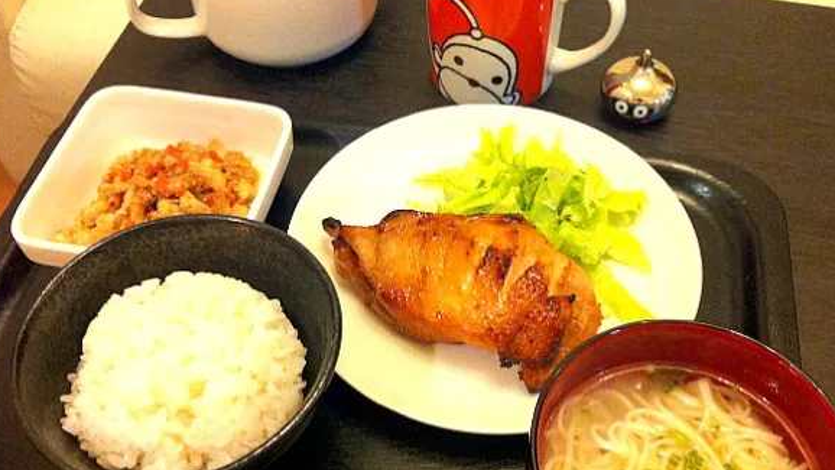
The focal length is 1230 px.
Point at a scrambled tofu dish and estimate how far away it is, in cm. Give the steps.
Location: (165, 190)
Endpoints: (52, 235), (252, 165)
Span in pixels = √((252 − 52)² + (235 − 165)²) = 212 px
Physical span ≈ 11.0 cm
Distance from the camera = focal length × physical span / span in pixels = 1230 × 11.0 / 212 = 63.8 cm
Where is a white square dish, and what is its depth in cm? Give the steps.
Location: (135, 132)
Endpoints: (13, 216), (279, 109)
Span in pixels = √((279 − 13)² + (216 − 109)²) = 287 px
Physical span ≈ 15.4 cm
Distance from the camera = focal length × physical span / span in pixels = 1230 × 15.4 / 287 = 66.0 cm
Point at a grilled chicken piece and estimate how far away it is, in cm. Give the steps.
Location: (470, 285)
Endpoints: (325, 230), (597, 326)
Span in pixels = √((597 − 325)² + (326 − 230)²) = 288 px
Physical span ≈ 13.3 cm
Distance from the camera = focal length × physical span / span in pixels = 1230 × 13.3 / 288 = 56.8 cm
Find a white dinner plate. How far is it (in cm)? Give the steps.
Location: (393, 187)
Endpoints: (338, 291), (682, 207)
Span in pixels = √((682 − 338)² + (291 − 207)²) = 354 px
Physical span ≈ 17.4 cm
Distance from the camera = focal length × physical span / span in pixels = 1230 × 17.4 / 354 = 60.5 cm
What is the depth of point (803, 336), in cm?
58.7
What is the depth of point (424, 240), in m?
0.58
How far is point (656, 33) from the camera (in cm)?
73.3
